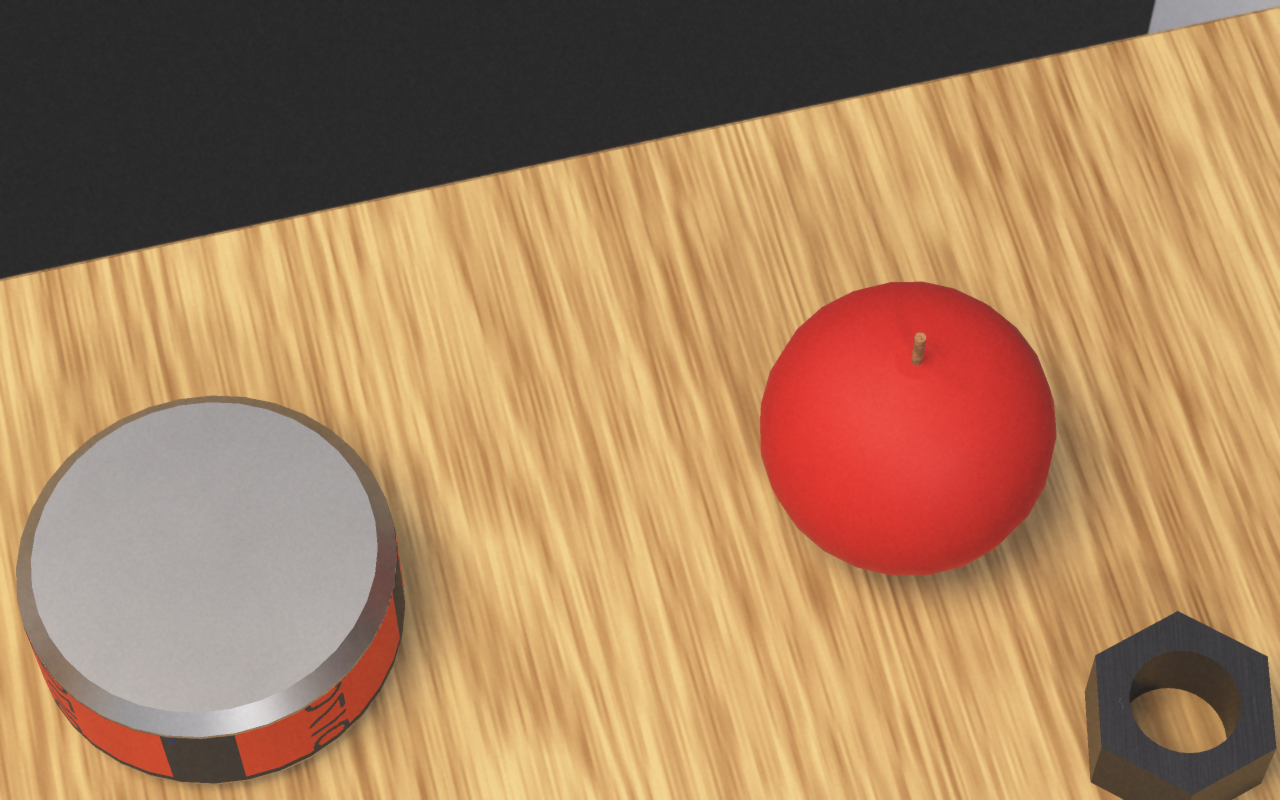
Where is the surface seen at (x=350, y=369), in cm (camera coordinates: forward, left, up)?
(77.6, 7.0, 0.7)

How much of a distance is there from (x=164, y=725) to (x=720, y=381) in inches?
6.45

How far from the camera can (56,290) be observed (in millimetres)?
787

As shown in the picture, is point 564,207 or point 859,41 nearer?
point 564,207

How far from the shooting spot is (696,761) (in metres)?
0.726

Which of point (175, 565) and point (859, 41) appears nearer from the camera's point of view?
point (175, 565)

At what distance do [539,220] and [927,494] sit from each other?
14.5 centimetres

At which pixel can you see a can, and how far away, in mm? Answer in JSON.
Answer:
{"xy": [212, 589], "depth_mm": 708}

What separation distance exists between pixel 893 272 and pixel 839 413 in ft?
0.305

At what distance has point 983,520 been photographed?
710 mm

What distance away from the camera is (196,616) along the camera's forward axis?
27.75 inches

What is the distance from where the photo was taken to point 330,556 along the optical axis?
71.2cm

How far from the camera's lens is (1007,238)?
0.793 m

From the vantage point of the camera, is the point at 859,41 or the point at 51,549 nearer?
the point at 51,549

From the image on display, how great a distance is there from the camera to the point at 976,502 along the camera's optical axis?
0.706 meters

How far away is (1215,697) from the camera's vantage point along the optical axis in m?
0.727

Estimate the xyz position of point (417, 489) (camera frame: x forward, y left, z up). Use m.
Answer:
(0.760, 0.053, -0.021)

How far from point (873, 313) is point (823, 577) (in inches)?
2.76
